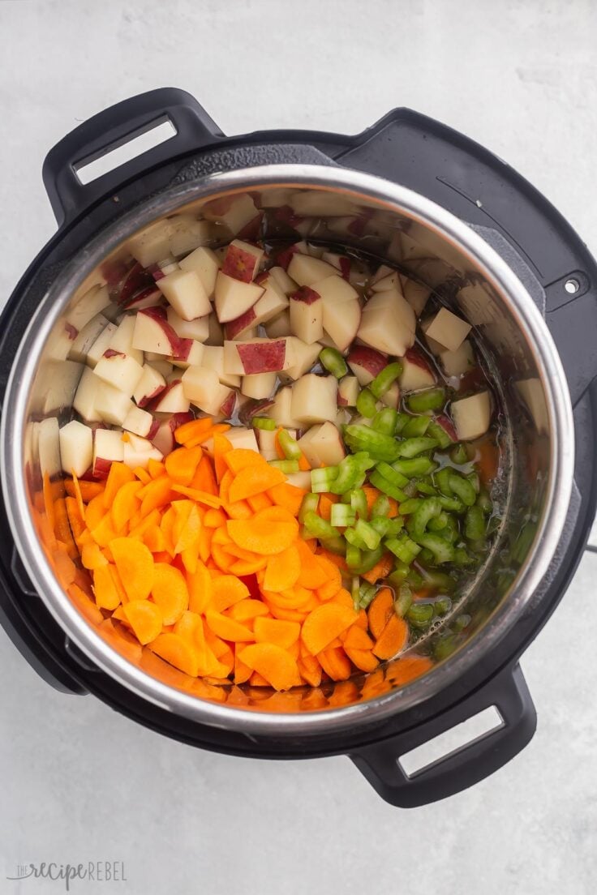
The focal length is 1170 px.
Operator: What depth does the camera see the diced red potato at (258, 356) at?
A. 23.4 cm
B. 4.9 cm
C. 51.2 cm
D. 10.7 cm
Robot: C
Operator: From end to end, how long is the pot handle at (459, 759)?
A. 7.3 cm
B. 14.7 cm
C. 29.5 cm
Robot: A
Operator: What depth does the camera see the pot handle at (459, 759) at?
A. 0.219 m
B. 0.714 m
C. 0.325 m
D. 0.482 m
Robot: D
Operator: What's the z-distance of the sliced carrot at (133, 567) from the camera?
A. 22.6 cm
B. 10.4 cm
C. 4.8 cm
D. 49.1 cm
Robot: D
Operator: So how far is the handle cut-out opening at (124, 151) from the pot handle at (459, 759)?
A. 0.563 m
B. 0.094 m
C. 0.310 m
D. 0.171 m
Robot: C
